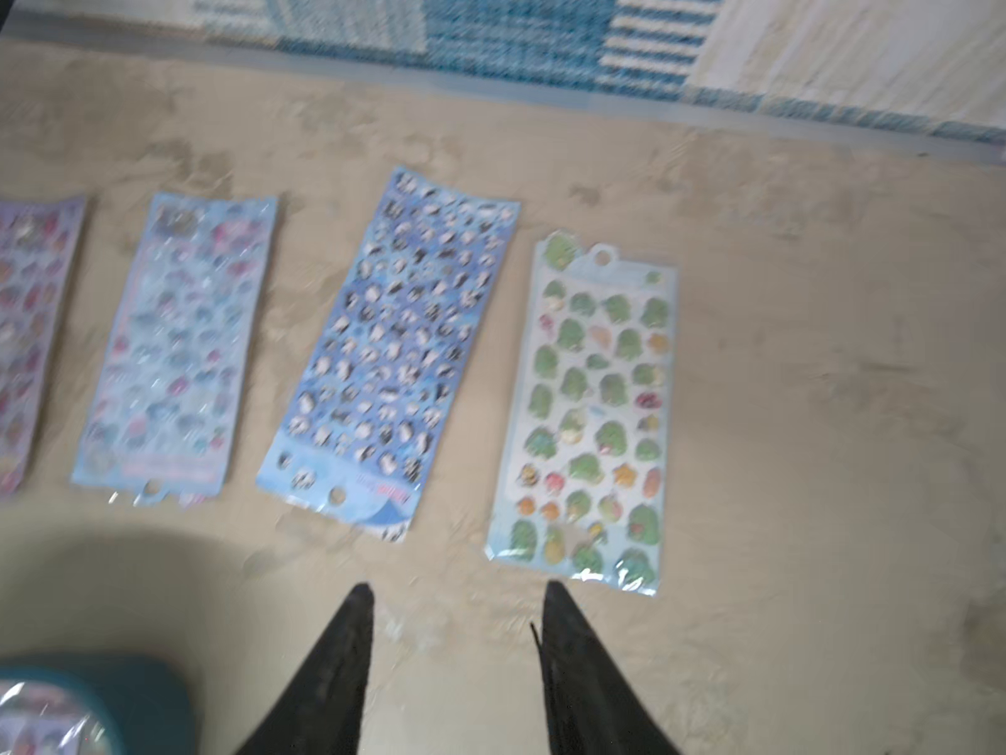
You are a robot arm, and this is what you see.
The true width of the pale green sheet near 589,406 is 10 cm.
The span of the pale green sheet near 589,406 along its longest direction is 19 cm.
